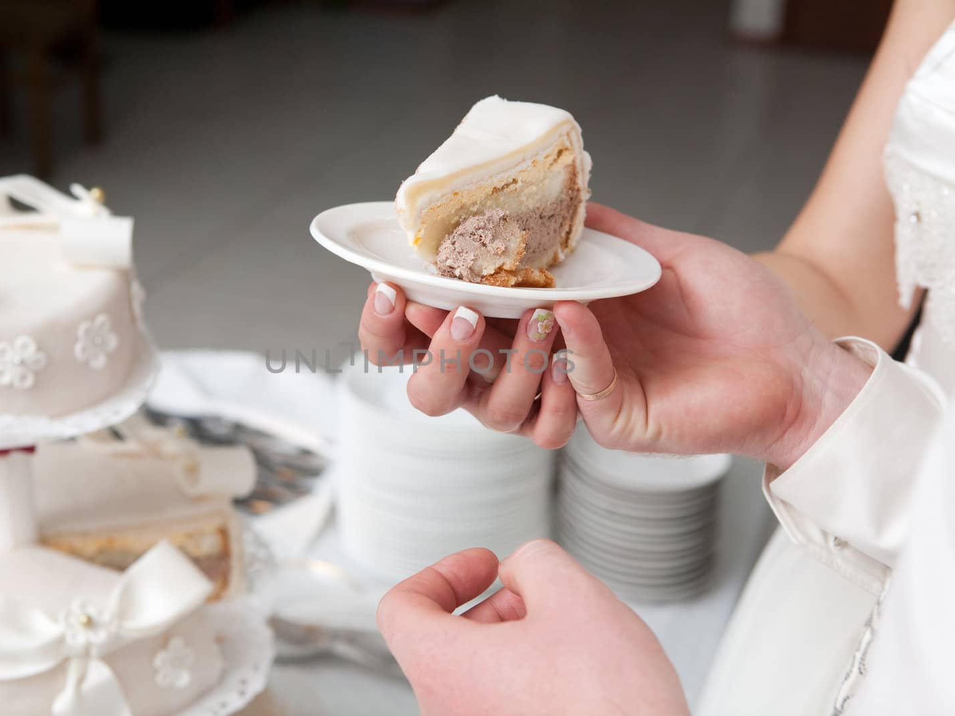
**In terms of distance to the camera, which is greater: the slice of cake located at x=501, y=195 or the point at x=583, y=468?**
the point at x=583, y=468

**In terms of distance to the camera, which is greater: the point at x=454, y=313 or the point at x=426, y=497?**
the point at x=426, y=497

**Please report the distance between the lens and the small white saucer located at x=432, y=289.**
600 millimeters

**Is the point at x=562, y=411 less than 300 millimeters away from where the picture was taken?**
no

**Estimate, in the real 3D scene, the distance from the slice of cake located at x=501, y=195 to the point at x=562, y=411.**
97 millimeters

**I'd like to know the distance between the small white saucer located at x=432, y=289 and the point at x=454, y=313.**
13 millimeters

